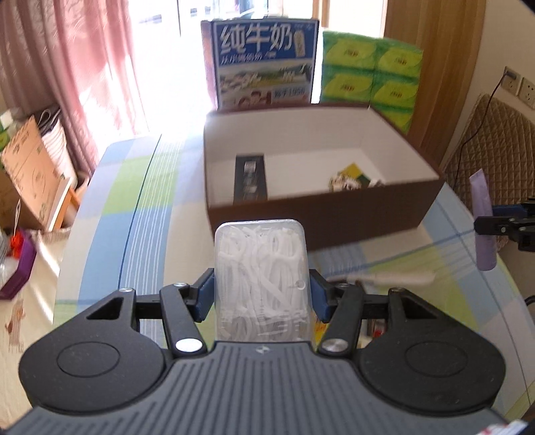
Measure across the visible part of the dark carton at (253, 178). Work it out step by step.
Real span ≈ 4.2 cm
Opposite edges: (234, 180), (265, 177)
Apparent span = √((265 − 234)² + (180 − 177)²) = 31 px
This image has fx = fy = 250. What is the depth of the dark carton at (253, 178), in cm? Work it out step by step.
Depth = focal length × real span / apparent span = 250 × 4.2 / 31 = 33.9 cm
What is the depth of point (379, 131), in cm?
44.4
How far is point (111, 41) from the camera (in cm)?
88.6
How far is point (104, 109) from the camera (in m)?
1.16
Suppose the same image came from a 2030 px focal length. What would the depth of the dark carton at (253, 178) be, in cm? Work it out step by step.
Depth = focal length × real span / apparent span = 2030 × 4.2 / 31 = 275.0 cm
